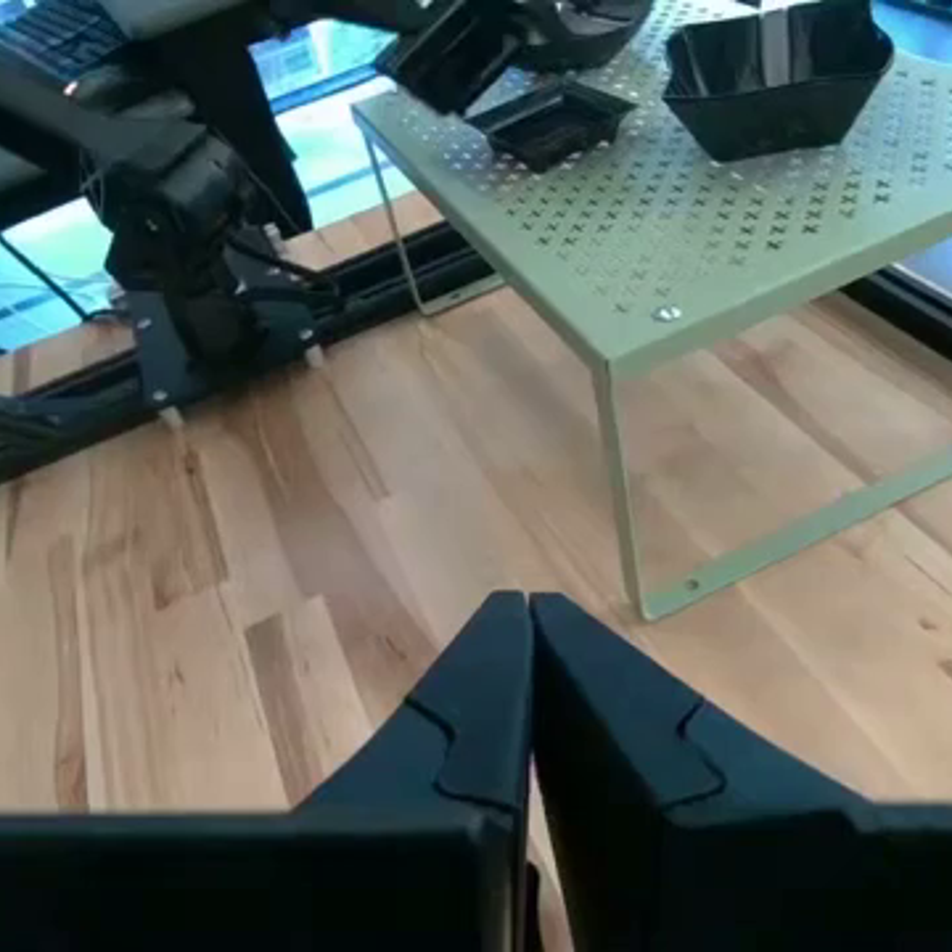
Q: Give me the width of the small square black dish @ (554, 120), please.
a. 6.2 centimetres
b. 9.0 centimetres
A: a
